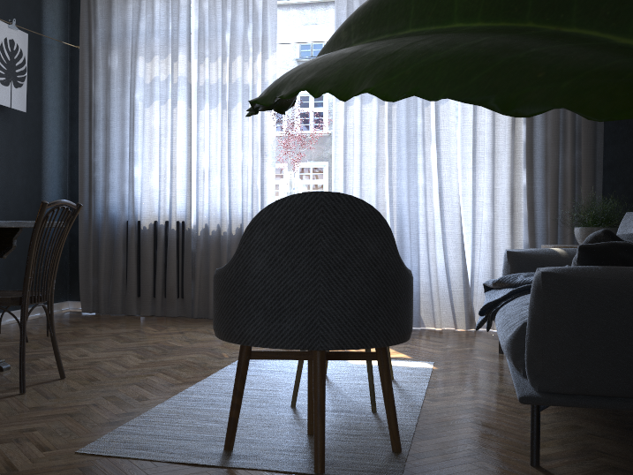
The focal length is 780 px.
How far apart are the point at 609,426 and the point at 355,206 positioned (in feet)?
4.53

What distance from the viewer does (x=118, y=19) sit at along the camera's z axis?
6.02m

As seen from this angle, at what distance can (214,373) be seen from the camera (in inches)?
146

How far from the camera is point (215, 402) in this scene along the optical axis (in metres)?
3.12

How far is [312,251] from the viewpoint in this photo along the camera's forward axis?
222cm

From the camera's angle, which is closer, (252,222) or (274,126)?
(252,222)

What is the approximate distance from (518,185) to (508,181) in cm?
9

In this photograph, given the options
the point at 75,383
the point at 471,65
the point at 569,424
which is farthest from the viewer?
the point at 75,383

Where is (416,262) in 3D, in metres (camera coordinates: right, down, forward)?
(0.70, 0.18, 5.54)

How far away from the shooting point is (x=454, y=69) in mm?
240

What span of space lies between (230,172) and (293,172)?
496 mm

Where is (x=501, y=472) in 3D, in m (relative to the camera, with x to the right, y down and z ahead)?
(0.53, 0.68, 2.31)

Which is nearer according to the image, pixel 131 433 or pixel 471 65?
pixel 471 65

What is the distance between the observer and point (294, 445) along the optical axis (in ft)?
8.30

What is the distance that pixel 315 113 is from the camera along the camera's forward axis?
6.13m

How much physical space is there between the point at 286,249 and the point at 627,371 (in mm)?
1015

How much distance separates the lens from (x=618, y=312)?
2.25 m

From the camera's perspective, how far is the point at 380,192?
561 centimetres

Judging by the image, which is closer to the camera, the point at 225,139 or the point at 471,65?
the point at 471,65

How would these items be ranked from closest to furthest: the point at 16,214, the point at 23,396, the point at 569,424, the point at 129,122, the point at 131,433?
the point at 131,433 < the point at 569,424 < the point at 23,396 < the point at 16,214 < the point at 129,122

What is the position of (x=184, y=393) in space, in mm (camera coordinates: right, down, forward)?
(-553, 655, 3264)

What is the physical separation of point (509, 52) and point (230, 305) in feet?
7.07

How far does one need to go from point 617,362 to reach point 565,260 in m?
2.09
